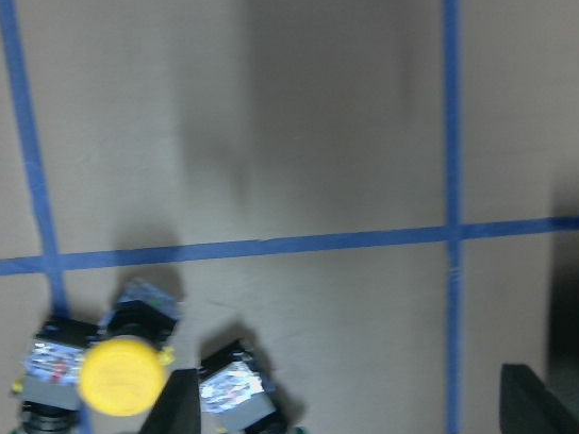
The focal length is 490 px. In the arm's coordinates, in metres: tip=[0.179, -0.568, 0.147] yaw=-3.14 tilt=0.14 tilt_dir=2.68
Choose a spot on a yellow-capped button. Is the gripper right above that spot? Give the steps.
Yellow-capped button: at (120, 384)
Spot straight below the gripper: (299, 254)
Gap right in the image ≈ -0.090 m
Gap up in the image ≈ -0.036 m
Image right, in the arm's axes = (cos(yaw), sin(yaw)) = (cos(-3.14), sin(-3.14)) = (-1.000, -0.002)
Image up, in the arm's axes = (-sin(yaw), cos(yaw)) = (0.002, -1.000)
Move = gap right × image right + gap up × image up = -0.090 × (-1.000, -0.002) + (-0.036) × (0.002, -1.000) = (0.090, 0.036) m
Goal = tip + move = (0.179, -0.568) + (0.090, 0.036) = (0.269, -0.532) m
Distance to move = √(0.090² + 0.036²) = 0.097 m
Lined up (within 0.02 m)? 0.097 ≥ 0.02, so no
